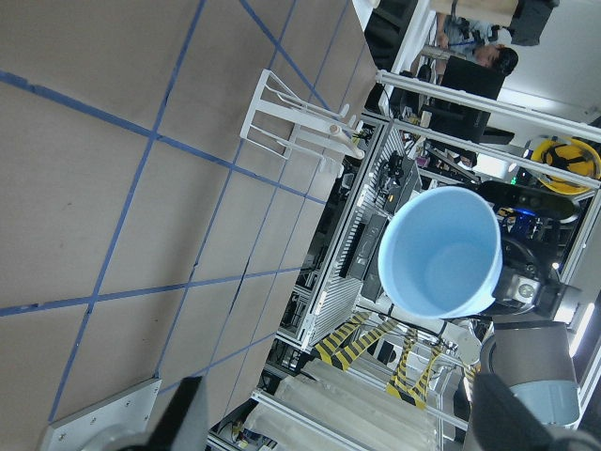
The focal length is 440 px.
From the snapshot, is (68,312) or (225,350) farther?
(225,350)

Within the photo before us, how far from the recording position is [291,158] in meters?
1.07

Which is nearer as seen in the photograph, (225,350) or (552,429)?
(552,429)

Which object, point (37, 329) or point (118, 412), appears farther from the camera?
point (118, 412)

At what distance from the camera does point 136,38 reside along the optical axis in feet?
1.65

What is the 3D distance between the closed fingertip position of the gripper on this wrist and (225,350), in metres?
1.02

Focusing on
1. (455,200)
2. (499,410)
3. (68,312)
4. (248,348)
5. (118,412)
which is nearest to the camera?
(499,410)

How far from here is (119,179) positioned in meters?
0.56

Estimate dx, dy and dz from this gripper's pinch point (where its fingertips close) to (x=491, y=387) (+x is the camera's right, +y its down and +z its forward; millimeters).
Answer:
(45, -9, -28)

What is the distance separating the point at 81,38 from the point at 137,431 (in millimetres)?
690

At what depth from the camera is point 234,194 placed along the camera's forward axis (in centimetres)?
86.4

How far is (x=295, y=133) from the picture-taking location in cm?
102.5

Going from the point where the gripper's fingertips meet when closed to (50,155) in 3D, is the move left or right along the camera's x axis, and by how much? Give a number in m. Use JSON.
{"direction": "left", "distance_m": 0.277}

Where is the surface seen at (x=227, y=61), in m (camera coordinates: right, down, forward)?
(-0.118, -0.259, 0.682)

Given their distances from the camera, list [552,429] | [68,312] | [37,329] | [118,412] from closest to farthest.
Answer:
1. [552,429]
2. [37,329]
3. [68,312]
4. [118,412]

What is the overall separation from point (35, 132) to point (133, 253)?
248mm

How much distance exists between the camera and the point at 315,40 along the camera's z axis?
0.95 metres

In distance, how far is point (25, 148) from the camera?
427 millimetres

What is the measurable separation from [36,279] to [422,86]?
4.054 ft

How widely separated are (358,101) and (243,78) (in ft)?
2.41

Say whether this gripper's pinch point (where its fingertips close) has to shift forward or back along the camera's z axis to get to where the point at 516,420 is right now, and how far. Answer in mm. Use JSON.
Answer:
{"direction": "back", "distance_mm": 45}

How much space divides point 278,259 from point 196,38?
29.90 inches

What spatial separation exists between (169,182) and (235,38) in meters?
0.25

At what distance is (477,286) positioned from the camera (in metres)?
0.30

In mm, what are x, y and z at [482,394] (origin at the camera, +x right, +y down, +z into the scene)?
(56, 53, 137)

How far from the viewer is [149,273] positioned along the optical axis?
2.282 feet

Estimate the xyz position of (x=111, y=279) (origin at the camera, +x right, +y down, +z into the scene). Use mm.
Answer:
(-272, 74, 617)
